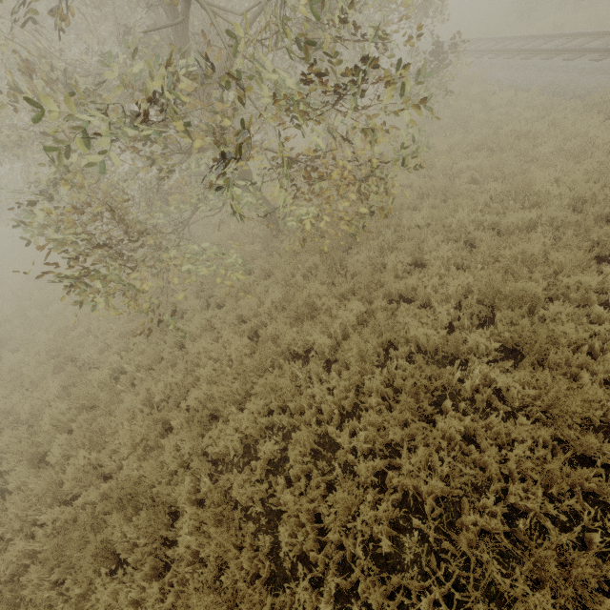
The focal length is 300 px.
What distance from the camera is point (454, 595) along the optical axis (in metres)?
3.15

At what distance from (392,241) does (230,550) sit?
6485 millimetres

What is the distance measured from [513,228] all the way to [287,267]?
4.93m

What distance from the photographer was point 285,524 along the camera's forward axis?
13.8 ft

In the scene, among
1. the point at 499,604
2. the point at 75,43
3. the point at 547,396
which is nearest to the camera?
the point at 499,604

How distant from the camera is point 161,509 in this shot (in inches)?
179

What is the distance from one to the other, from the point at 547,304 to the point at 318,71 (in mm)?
4845

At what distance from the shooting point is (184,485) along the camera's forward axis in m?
4.68

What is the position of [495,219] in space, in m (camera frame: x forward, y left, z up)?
(6.90, -4.30, 1.93)

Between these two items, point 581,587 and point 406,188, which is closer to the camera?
point 581,587

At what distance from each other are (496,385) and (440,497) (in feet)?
5.34

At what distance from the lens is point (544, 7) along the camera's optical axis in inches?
739

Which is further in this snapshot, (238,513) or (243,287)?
(243,287)

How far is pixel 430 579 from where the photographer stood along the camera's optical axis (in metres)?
3.39

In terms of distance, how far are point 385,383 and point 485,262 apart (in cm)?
321

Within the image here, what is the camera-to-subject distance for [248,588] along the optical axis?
3709 millimetres

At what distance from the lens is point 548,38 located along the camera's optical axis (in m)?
13.3

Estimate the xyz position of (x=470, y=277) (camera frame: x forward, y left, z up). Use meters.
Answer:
(5.40, -2.93, 0.48)

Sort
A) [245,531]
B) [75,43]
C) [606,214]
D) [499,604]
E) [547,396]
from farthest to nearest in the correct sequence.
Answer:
[75,43], [606,214], [245,531], [547,396], [499,604]

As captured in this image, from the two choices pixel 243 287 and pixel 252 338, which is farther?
pixel 243 287

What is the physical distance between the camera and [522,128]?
884cm

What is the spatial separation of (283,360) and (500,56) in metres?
17.5

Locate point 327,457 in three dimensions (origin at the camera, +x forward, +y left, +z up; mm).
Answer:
(4648, -341, -2317)
